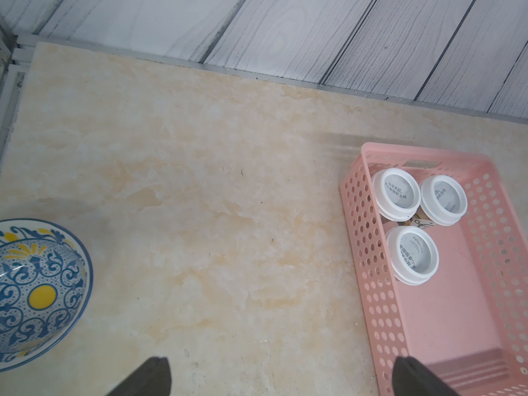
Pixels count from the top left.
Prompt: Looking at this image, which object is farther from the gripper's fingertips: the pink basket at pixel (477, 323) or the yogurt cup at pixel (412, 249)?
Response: the pink basket

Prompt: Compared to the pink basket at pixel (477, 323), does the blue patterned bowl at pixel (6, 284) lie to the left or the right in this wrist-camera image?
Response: left

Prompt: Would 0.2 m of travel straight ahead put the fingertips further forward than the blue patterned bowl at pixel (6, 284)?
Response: yes

